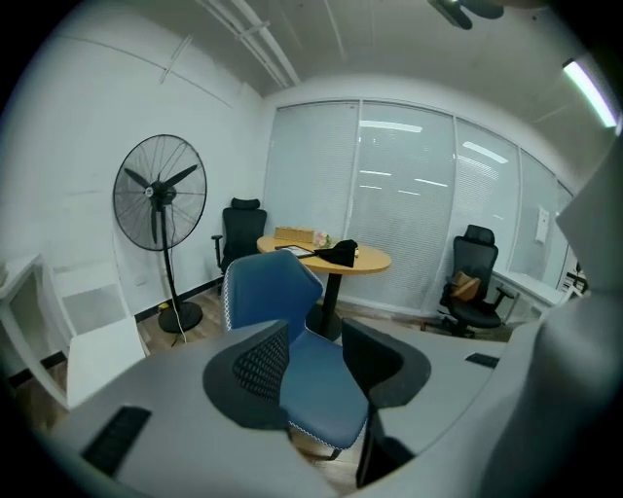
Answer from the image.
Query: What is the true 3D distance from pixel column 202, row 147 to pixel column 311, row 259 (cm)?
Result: 148.0 cm.
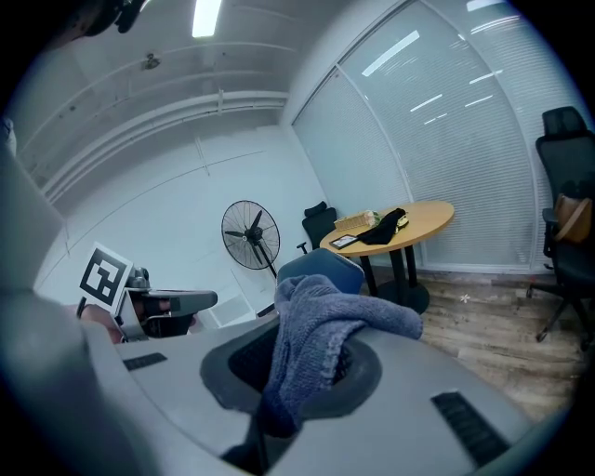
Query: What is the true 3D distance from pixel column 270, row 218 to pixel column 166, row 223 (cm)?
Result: 127.0 cm.
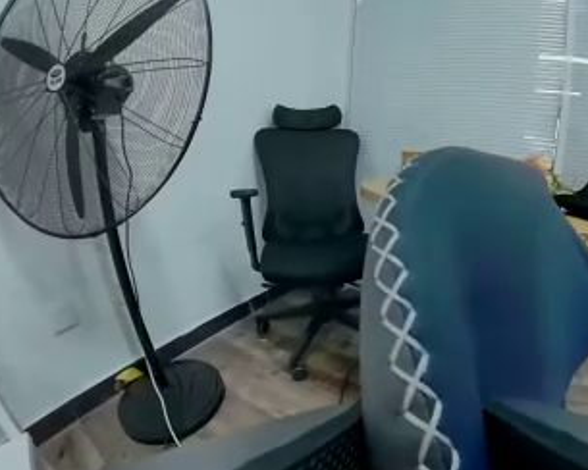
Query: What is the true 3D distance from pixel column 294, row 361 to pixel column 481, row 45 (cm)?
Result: 156.0 cm.
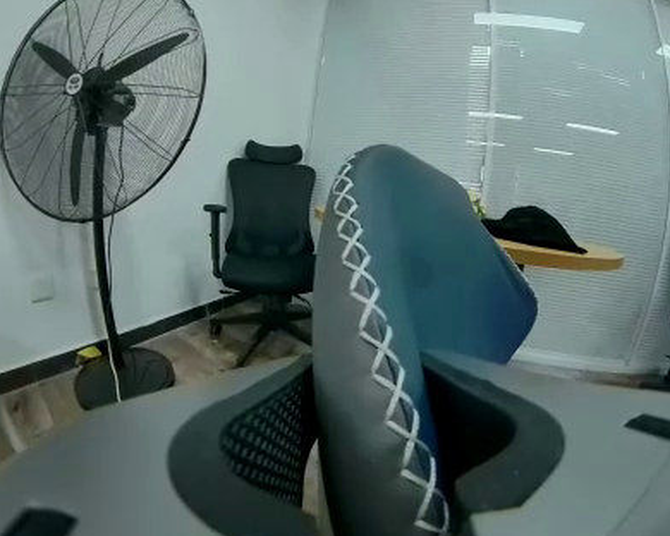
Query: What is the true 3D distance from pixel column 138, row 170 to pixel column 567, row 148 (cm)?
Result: 175.3 cm.
